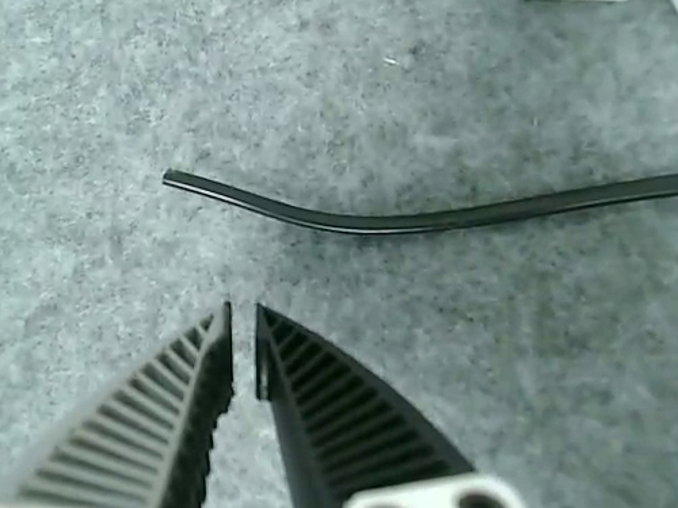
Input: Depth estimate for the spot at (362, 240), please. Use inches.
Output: 6.2 in
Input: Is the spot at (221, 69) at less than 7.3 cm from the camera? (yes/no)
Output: No
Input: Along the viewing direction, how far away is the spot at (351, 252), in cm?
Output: 15.8 cm
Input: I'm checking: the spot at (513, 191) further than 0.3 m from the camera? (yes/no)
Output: No
